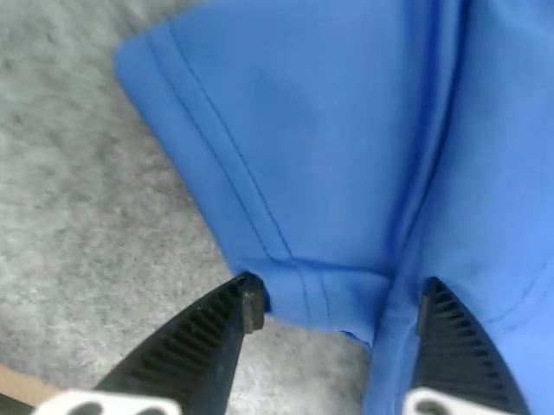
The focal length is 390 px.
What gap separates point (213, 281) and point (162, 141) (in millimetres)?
49

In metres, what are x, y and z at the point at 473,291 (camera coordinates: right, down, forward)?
(0.058, 0.026, 0.119)

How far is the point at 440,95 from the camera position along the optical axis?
0.103 metres

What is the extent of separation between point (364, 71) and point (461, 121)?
29mm

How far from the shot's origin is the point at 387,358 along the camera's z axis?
132 mm

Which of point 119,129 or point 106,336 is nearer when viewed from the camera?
point 119,129

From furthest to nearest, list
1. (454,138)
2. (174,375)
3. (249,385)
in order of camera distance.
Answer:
(249,385)
(454,138)
(174,375)

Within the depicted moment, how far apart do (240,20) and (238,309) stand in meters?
0.076

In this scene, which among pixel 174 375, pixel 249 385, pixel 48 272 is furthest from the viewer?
pixel 249 385

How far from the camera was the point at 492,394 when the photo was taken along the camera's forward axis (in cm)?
7.7

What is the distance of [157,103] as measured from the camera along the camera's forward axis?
0.101 meters

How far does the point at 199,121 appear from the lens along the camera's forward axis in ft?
0.342

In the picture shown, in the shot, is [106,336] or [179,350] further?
[106,336]

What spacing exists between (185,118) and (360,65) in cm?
4.7

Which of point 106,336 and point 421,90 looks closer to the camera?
point 421,90

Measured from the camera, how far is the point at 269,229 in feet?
0.389

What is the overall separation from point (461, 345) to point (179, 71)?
0.095 m

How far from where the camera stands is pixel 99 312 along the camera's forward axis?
0.135 m

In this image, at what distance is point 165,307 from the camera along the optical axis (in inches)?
5.27

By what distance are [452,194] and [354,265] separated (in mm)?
36

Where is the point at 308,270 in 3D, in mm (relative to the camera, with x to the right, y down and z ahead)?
(8, 20, 124)

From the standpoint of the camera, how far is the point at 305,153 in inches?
4.32

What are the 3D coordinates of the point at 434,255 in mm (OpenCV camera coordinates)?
(45, 14, 117)
